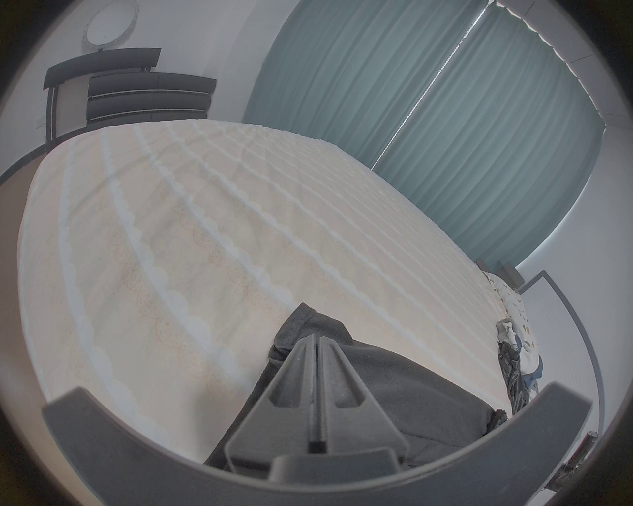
I'd like to know the distance between the spot at pixel (423, 336) and the spot at pixel (359, 266). Answer in cm. Leave out the unit.
=> 15.1
Please report the distance between the lens and the spot at pixel (240, 356). Answer in cm. Leave out the unit.
=> 11.0
Judging from the image, how far is the spot at pixel (208, 208) from the spot at pixel (240, 356) in cm? Leave out the unit.
=> 17.2
What's the range from the camera to the spot at pixel (208, 208) in cm? Leave out the unit.
=> 18.8
